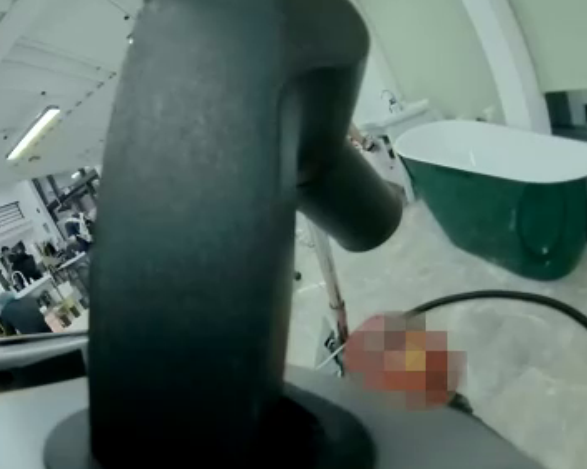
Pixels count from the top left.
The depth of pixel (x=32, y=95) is 1.61 m.
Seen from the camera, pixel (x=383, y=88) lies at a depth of 2.63 m.
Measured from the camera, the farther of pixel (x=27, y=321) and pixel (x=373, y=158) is pixel (x=373, y=158).
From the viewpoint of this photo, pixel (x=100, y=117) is 3.19 m away.
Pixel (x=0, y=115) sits 1.42 m from the camera.
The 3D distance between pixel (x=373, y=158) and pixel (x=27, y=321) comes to 3.82 m.
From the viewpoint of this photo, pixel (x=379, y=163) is 2.64 m away.
